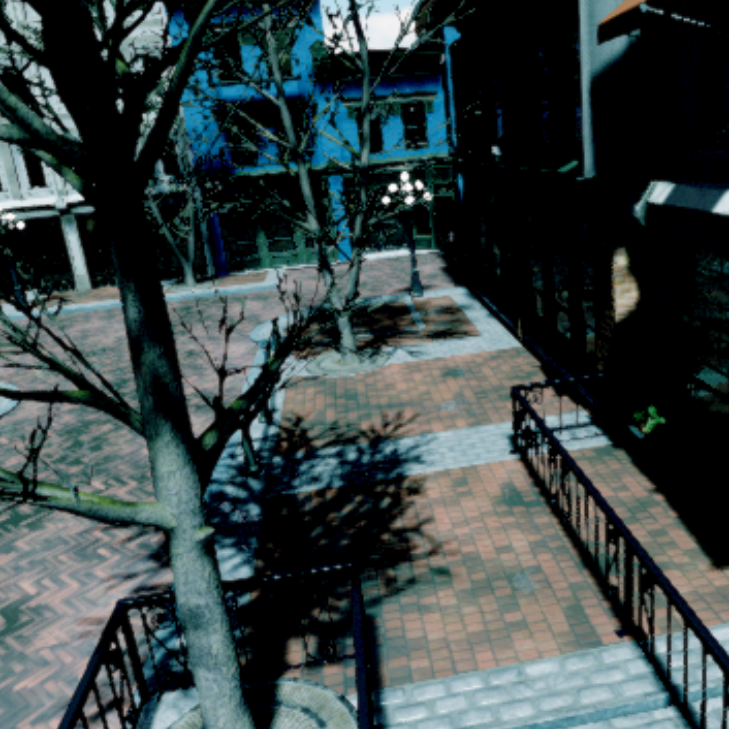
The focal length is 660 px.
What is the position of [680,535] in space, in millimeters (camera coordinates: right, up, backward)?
(3608, -1928, -7297)

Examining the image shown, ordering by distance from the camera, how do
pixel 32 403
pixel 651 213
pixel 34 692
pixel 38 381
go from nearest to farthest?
pixel 34 692, pixel 651 213, pixel 32 403, pixel 38 381

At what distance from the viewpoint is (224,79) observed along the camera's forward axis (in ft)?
82.9

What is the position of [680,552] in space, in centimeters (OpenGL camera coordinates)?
(347, -203, -703)

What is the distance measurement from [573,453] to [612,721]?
182 inches

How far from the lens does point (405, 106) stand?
2583cm

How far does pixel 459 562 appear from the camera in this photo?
24.5 feet

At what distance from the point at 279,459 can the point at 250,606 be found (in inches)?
133

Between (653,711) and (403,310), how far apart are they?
14.0 meters

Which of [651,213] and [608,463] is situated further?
[608,463]

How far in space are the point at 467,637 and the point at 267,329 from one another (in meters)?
13.3

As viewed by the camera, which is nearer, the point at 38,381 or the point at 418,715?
the point at 418,715

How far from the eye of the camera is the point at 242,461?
1066cm

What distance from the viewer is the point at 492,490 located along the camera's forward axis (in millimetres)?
8802

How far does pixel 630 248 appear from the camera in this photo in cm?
877

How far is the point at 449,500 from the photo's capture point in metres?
8.73

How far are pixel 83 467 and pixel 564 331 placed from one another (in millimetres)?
8821

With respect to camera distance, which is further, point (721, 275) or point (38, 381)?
point (38, 381)

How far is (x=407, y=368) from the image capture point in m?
13.9

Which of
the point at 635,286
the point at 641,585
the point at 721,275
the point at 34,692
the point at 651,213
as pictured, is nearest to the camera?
the point at 641,585

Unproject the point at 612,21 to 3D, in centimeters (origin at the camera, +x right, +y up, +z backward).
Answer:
(280, 386, -694)

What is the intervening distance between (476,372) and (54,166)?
985 centimetres

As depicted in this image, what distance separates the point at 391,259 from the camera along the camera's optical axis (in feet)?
90.8
